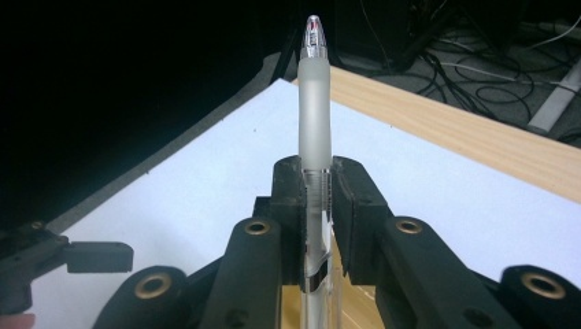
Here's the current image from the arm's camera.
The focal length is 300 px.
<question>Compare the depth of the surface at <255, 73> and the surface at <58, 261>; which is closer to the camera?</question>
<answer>In the depth comparison of the surface at <255, 73> and the surface at <58, 261>, the closer one is the surface at <58, 261>.</answer>
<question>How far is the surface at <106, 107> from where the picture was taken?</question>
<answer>The z-distance from the camera to the surface at <106, 107> is 108.9 cm.</answer>
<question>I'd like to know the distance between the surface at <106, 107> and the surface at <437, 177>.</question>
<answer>distance from the surface at <106, 107> to the surface at <437, 177> is roughly 116.2 cm</answer>
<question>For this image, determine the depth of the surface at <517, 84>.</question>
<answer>The camera sees the surface at <517, 84> at a depth of 129.1 cm.</answer>
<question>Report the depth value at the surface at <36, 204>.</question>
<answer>The depth of the surface at <36, 204> is 106.3 cm.</answer>
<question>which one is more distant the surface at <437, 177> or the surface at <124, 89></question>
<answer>Of the surface at <437, 177> and the surface at <124, 89>, the one farther from the camera is the surface at <124, 89>.</answer>
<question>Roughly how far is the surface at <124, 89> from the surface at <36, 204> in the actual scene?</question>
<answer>The distance of the surface at <124, 89> from the surface at <36, 204> is about 51.8 cm.</answer>
